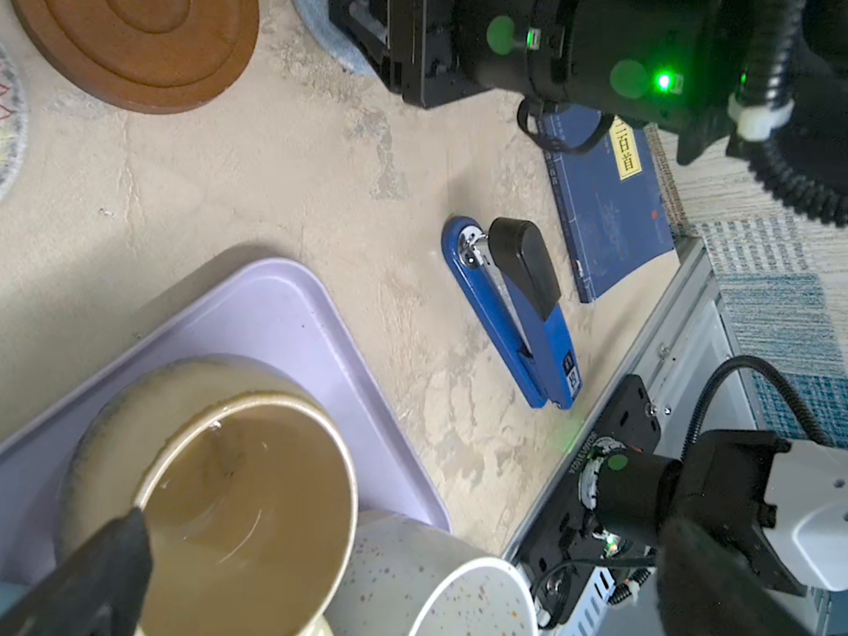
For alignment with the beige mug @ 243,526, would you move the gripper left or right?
Left.

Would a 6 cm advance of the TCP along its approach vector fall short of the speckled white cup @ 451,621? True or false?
True.

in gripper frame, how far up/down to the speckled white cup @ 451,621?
Down by 18.3 cm.

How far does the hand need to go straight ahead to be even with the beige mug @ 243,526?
9.1 cm.

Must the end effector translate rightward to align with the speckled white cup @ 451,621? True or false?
True.

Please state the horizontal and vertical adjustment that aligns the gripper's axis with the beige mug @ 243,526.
Left by 6.8 cm / down by 11.4 cm.

